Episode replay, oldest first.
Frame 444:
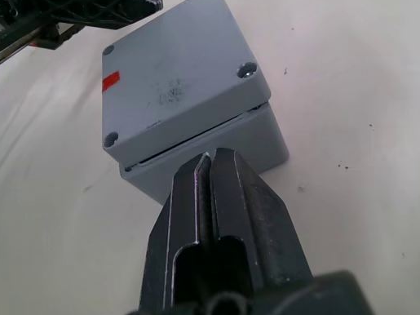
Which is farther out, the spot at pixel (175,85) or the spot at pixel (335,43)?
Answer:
The spot at pixel (335,43).
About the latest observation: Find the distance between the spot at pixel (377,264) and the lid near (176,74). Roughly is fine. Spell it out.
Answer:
Ten centimetres.
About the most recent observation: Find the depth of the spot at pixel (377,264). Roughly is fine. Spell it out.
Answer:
Twelve centimetres.
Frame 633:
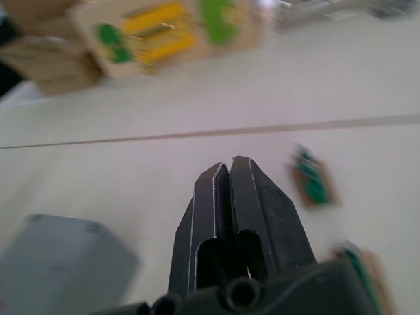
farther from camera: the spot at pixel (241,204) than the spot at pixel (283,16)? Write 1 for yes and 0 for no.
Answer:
0
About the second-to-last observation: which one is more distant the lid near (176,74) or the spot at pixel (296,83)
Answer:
The spot at pixel (296,83).
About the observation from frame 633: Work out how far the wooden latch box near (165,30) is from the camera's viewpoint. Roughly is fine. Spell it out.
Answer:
Forty-one centimetres.
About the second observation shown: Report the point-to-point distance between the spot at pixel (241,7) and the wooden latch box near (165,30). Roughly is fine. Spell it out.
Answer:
Twelve centimetres.
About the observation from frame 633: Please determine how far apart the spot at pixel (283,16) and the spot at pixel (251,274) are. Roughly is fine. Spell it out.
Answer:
Forty-five centimetres.
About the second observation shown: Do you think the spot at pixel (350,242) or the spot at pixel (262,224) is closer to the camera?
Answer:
The spot at pixel (262,224).
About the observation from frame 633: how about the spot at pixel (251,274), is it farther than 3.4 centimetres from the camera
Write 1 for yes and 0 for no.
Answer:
1
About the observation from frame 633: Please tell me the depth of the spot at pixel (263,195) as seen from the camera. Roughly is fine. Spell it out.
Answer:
Seven centimetres.
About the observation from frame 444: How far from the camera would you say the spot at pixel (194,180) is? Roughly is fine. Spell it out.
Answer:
Nine centimetres.
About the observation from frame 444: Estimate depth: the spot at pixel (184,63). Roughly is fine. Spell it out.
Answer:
Twelve centimetres.
